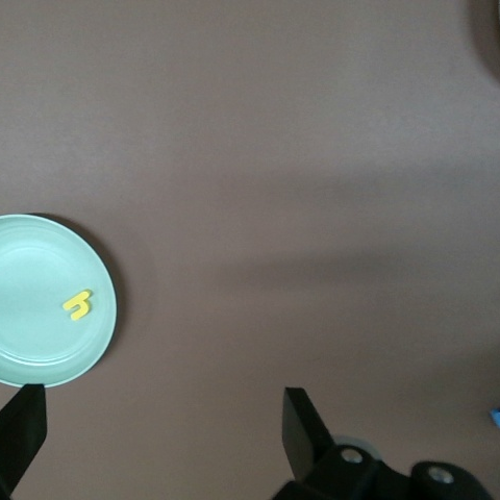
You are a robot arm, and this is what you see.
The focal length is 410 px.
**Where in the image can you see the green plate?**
1,302

